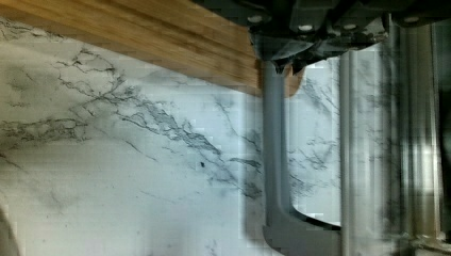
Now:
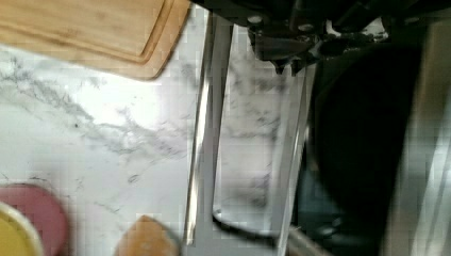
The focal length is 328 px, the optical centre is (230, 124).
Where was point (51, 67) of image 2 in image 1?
[167, 82]
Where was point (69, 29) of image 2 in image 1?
[205, 27]
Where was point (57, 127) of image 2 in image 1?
[178, 170]
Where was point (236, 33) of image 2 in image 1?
hidden
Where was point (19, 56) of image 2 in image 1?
[122, 63]
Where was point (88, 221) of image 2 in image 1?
out of view
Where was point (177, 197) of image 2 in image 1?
hidden
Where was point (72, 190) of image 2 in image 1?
out of view
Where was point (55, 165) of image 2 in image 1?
[177, 230]
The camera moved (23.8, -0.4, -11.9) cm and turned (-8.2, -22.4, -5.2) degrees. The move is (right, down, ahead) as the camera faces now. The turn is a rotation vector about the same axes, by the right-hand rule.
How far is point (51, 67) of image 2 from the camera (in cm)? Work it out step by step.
In image 1: (167, 82)
Lens distortion: small
Without the rotation = (167, 82) rotated by (8.2, 22.4, 5.2) degrees = (304, 32)
Parallax in x = 304 - 51 = 253 px
Pixels from centre = 304 - 230 = 74 px
Depth = (focal length × move right - pixels from centre × move ahead) / parallax = (328 × 23.8 - 74 × (-11.9)) / 253 = (7806.4 - (-880.6)) / 253 = 8687 / 253 = 34.3 cm
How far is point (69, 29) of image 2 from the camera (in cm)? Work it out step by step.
In image 1: (205, 27)
Lens distortion: small
Without the rotation = (205, 27) rotated by (8.2, 22.4, 5.2) degrees = (352, -30)
Parallax in x = 352 - 69 = 283 px
Pixels from centre = 352 - 230 = 122 px
Depth = (focal length × move right - pixels from centre × move ahead) / parallax = (328 × 23.8 - 122 × (-11.9)) / 283 = (7806.4 - (-1451.8)) / 283 = 9258.2 / 283 = 32.7 cm
